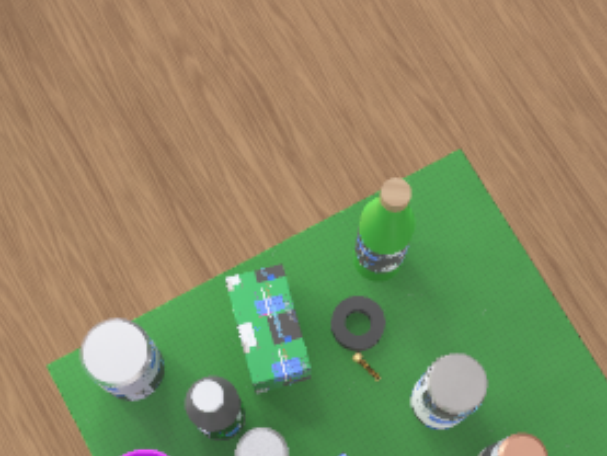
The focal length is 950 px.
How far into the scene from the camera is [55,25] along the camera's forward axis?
2.207 meters

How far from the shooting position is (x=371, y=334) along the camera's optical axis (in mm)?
1108

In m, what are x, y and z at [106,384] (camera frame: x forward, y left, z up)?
(1.001, 0.205, -0.165)

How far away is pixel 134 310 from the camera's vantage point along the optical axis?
200.2 centimetres

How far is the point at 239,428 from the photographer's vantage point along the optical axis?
3.524 ft

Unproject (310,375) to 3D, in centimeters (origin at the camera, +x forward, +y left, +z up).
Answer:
(108.9, -0.8, -17.2)

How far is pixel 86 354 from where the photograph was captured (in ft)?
3.309

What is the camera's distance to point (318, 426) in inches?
43.04

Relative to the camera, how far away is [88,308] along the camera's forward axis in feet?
6.573

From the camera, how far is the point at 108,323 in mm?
1019

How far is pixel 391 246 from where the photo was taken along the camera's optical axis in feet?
3.328
